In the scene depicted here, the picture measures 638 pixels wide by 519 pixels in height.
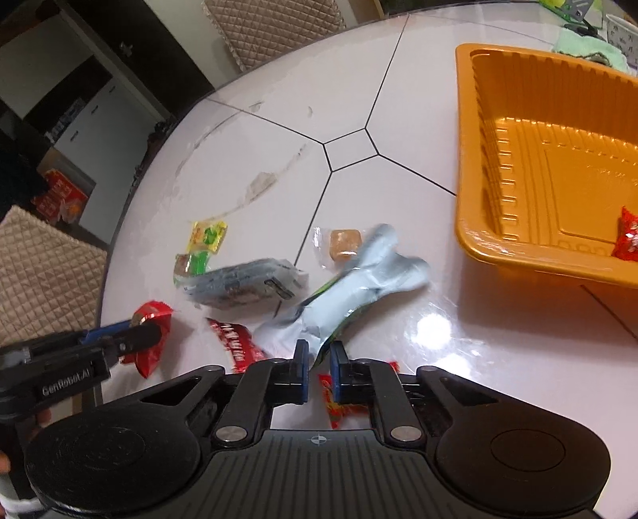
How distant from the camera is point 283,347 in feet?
0.476

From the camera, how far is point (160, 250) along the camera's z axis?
30.8cm

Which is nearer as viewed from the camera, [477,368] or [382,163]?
[477,368]

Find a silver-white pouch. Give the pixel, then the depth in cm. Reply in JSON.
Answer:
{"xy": [358, 287], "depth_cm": 15.8}

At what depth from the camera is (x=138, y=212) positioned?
14.97 inches

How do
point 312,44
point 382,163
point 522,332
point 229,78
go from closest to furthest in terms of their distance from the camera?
point 522,332
point 382,163
point 312,44
point 229,78

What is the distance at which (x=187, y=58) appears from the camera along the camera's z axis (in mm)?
1985

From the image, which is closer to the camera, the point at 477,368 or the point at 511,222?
the point at 477,368

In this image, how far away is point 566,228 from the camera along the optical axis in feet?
0.483

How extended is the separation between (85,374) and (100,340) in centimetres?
3.0

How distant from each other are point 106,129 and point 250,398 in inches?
106.74

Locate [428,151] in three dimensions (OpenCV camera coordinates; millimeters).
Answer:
(91, -103, 221)

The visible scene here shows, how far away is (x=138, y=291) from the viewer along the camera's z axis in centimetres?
29.7

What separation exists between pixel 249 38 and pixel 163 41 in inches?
76.97

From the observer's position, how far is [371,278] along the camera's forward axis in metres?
0.166

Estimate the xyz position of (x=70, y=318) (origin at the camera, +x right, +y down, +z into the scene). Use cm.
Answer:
(-72.5, 12.5, 64.2)

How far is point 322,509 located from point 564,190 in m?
0.239

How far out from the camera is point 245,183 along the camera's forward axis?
293 millimetres
